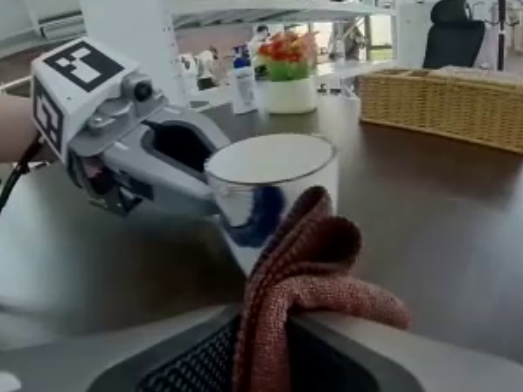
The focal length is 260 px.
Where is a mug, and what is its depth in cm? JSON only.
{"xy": [258, 169], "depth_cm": 15.8}
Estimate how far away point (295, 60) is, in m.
0.53
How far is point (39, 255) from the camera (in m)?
0.23
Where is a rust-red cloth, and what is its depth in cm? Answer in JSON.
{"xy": [300, 270], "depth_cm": 10.1}
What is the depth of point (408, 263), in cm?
17.9
